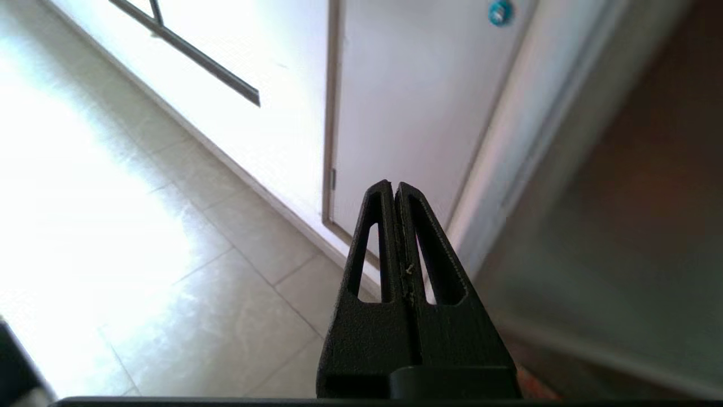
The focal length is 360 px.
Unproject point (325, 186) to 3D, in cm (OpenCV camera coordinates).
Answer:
(-15.1, -6.9, 152.9)

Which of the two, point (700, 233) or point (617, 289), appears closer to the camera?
point (700, 233)

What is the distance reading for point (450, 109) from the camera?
954 millimetres

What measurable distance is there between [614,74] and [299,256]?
1471 millimetres

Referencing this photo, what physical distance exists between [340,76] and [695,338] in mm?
1056

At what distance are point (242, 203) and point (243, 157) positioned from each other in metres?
0.245

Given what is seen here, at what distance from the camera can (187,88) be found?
2.051 meters

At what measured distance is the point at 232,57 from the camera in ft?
5.557

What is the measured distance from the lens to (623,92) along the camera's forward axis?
491 mm

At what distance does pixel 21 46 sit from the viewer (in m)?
2.827

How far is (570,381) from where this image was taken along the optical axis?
80.2 centimetres

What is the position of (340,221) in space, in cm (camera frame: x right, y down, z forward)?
(-9.3, 8.3, 162.3)

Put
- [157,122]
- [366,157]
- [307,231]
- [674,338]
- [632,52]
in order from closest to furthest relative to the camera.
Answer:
[632,52], [674,338], [366,157], [307,231], [157,122]

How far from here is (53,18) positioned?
3140 mm

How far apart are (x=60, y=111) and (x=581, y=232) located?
9.633ft

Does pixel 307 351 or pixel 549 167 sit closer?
pixel 549 167

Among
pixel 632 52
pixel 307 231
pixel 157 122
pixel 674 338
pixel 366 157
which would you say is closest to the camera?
pixel 632 52

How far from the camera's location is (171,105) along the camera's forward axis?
7.673 ft

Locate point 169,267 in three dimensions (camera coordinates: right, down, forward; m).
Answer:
(-0.874, 0.295, 1.665)

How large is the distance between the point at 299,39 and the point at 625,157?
100.5cm

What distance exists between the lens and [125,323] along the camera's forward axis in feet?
4.874

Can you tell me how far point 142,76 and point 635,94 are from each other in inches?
109.68

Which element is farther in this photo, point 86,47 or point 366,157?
point 86,47
